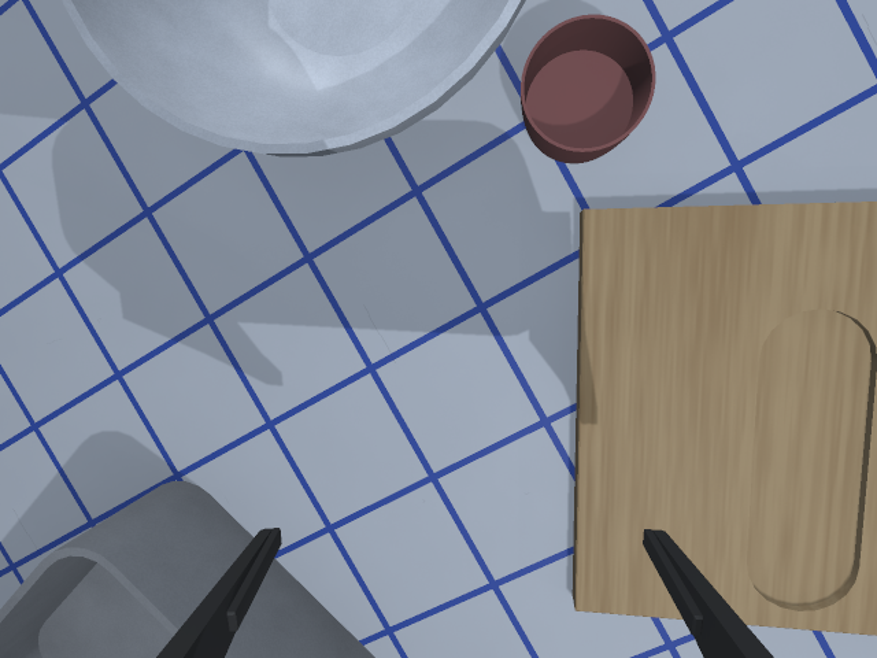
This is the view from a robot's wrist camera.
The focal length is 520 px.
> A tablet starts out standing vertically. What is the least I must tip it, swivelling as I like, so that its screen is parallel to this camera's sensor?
Approx. 79°
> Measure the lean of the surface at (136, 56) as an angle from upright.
Approx. 19°
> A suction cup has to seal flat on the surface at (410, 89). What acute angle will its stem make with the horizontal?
Approx. 46°
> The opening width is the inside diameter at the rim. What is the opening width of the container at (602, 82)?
Approx. 41mm
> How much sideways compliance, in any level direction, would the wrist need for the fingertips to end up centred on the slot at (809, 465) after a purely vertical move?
Approx. 124mm
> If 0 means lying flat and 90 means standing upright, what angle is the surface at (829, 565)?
Approx. 0°
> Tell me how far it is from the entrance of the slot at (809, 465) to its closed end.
Approx. 3mm
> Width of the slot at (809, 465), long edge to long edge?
Approx. 39mm
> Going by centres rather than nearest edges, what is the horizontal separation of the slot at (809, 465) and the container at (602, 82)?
Approx. 158mm
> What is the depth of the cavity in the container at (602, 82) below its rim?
Approx. 23mm
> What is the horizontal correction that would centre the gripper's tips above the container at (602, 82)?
Approx. 144mm
